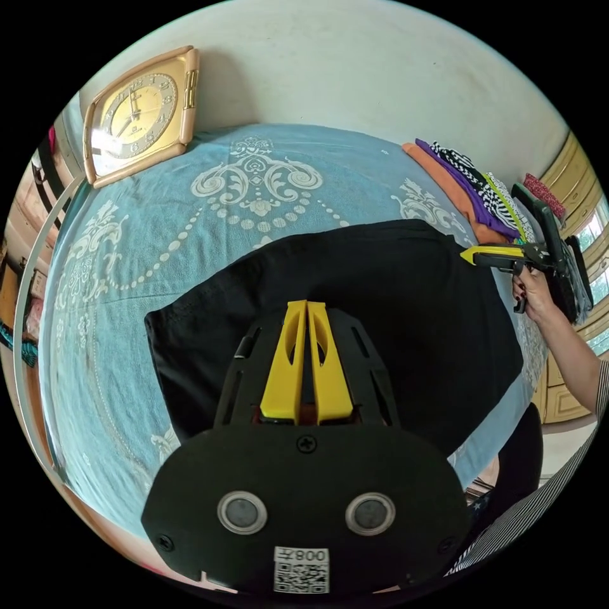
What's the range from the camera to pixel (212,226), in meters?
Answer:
0.271 m, roughly.
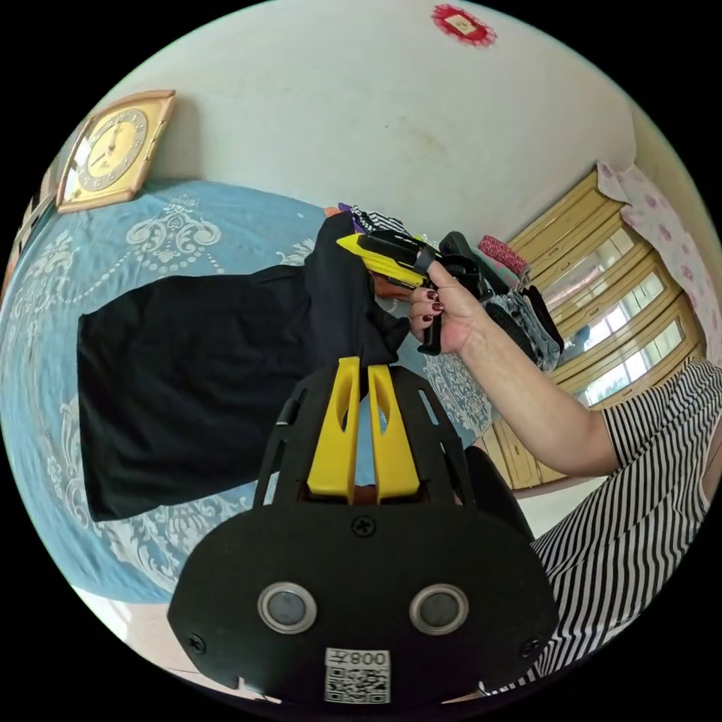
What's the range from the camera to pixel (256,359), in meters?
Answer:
0.386 m, roughly.
